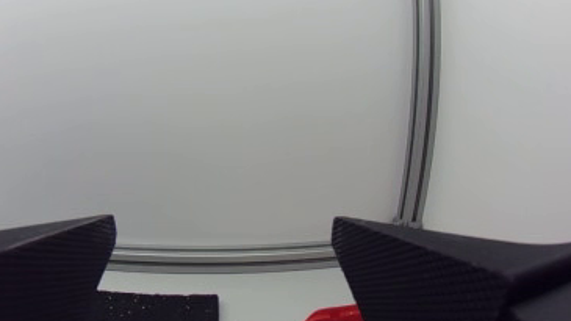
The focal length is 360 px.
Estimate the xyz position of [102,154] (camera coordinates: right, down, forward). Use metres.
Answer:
(-0.315, -0.007, 0.559)

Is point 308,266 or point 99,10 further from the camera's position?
point 308,266

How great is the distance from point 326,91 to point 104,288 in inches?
20.04

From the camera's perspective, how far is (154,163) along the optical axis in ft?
1.908

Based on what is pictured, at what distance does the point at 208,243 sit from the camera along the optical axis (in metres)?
0.638

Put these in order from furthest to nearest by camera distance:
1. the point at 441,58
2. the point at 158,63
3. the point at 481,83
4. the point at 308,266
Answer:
the point at 308,266, the point at 441,58, the point at 158,63, the point at 481,83

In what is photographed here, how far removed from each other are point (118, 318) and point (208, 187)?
0.275 m

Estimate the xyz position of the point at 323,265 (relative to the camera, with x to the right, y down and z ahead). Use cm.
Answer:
(7.4, 19.6, 64.9)

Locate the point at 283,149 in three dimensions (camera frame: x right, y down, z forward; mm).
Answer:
(-3, -19, 619)

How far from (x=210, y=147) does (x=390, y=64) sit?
355mm

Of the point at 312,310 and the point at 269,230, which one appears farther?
the point at 269,230

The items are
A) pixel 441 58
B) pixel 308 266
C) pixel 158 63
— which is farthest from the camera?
pixel 308 266

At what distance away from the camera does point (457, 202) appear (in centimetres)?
55.9

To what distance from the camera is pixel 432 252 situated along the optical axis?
6.2 centimetres

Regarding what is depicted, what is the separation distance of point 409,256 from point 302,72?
0.544 meters

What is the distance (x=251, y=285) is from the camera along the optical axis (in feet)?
1.904

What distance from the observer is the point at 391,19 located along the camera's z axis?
0.591m

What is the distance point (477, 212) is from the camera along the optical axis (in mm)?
507

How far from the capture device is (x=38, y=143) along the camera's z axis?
52.8cm

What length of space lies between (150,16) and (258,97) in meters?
0.226

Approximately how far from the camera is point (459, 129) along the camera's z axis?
549 mm

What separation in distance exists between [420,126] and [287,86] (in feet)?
0.832

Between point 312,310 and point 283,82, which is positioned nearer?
point 312,310
